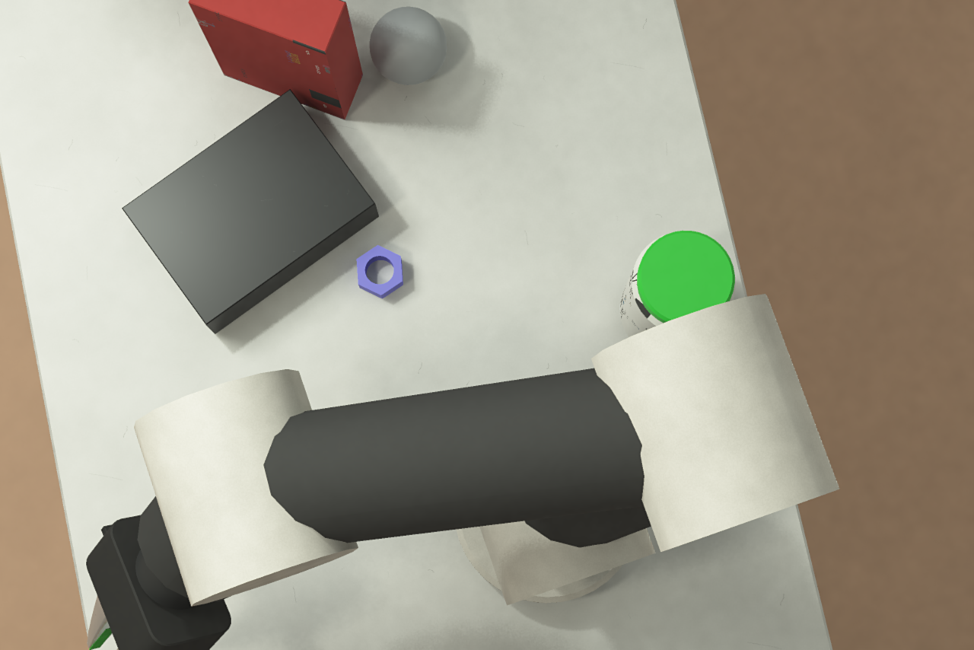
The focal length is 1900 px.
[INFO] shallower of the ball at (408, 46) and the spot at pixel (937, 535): the ball at (408, 46)
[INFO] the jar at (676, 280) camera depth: 1.25 m
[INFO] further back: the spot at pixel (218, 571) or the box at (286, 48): the box at (286, 48)
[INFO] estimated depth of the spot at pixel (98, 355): 1.38 m
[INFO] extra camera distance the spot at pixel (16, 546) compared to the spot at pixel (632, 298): 0.85 m
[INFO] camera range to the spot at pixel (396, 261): 1.38 m
